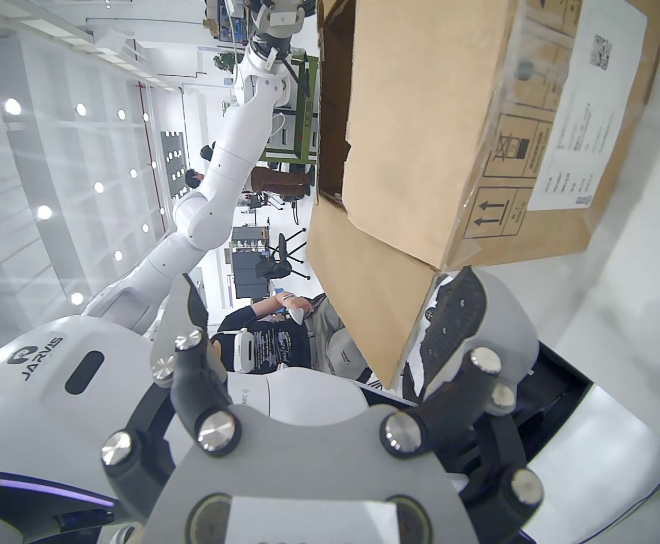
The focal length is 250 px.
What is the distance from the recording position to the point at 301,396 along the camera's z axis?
0.421 metres

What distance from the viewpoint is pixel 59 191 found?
3776 mm

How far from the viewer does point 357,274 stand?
26.9 centimetres

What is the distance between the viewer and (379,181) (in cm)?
19.8

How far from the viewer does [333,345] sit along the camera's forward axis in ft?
3.297

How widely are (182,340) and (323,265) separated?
0.947ft

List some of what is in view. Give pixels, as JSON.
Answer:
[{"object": "white label", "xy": [587, 113]}]

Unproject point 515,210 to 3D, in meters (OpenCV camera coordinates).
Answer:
(0.124, -0.033, 0.155)

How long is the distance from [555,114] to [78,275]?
20.176 feet

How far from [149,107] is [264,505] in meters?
8.161

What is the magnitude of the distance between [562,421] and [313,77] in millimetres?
1913

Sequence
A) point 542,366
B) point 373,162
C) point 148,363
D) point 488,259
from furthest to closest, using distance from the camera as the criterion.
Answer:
point 148,363 > point 542,366 > point 373,162 > point 488,259

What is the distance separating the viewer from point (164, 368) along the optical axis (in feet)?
0.252

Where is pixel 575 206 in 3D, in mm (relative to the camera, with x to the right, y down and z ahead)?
(191, -41, 174)

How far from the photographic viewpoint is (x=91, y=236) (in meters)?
4.399

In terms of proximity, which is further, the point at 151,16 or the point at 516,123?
the point at 151,16

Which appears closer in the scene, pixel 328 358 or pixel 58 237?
pixel 328 358

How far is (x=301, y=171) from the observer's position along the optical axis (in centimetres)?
325.7
